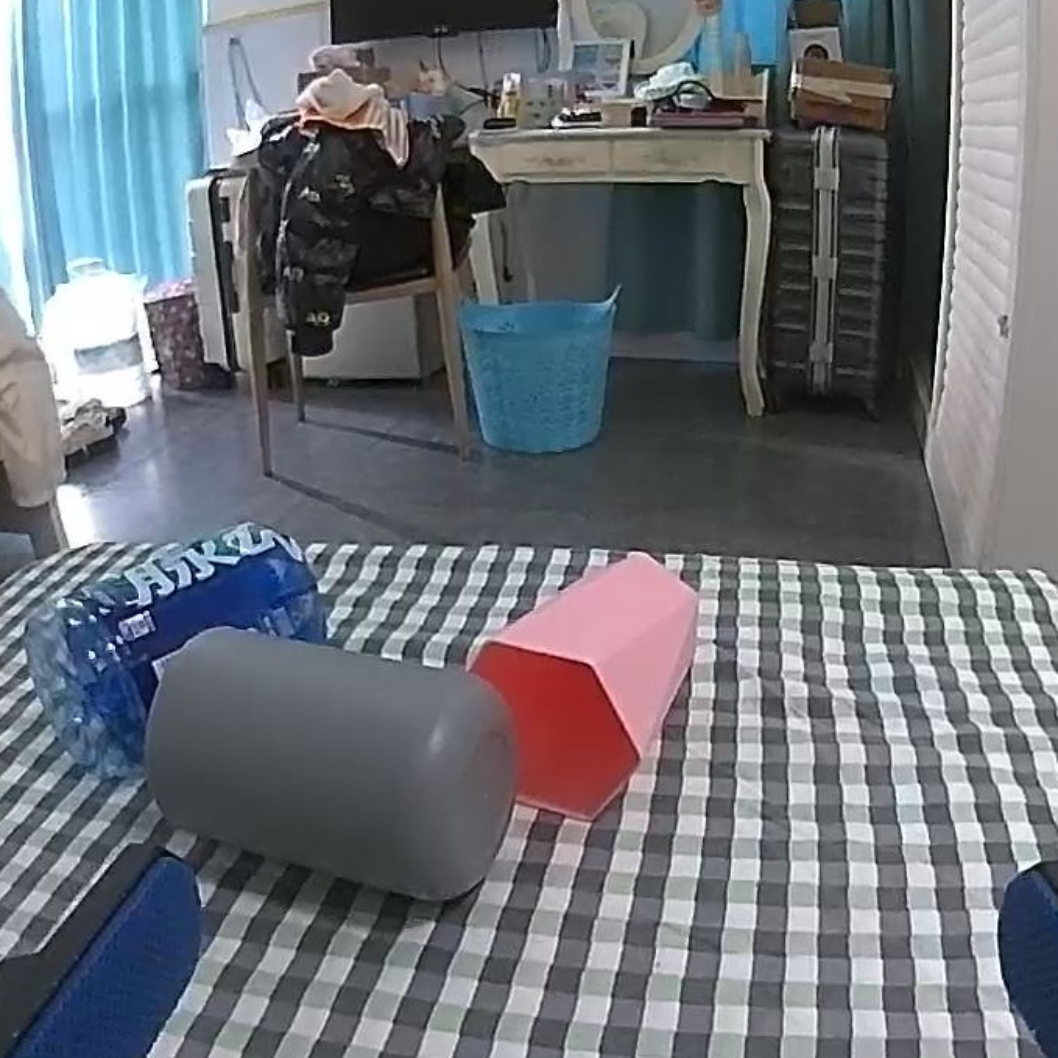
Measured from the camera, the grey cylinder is 10.1 in away.
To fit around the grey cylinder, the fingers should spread 2.6 in.
